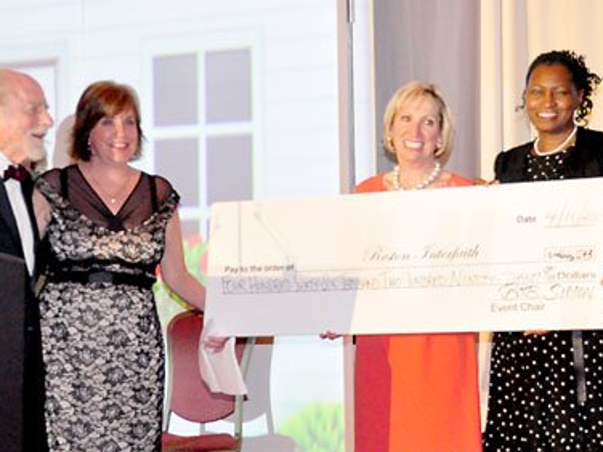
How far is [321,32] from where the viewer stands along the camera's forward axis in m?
5.69

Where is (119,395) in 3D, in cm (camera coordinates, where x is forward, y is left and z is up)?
(401, 59, -55)

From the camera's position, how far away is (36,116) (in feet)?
12.6

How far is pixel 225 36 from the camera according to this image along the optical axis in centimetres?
593

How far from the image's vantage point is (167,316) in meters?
6.11

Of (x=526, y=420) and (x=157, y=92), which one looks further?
(x=157, y=92)

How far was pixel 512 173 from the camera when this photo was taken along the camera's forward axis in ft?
13.4

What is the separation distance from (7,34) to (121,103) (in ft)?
8.29

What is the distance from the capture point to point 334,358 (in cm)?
564

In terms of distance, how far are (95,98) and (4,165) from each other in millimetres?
470

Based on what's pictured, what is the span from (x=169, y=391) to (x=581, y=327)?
2.79 m

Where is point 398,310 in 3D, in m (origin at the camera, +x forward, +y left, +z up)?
(3.75, -0.30, -0.26)

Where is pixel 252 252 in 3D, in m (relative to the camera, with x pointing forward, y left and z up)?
(4.00, 0.16, -0.09)

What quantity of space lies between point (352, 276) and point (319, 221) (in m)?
0.22

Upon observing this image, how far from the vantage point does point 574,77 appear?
4.01 m

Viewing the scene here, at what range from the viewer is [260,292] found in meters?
3.95

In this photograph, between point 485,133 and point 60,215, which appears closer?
point 60,215

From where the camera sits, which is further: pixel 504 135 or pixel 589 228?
pixel 504 135

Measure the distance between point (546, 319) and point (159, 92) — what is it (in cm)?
309

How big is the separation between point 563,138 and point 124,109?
1.47 meters

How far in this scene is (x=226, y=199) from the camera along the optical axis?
234 inches
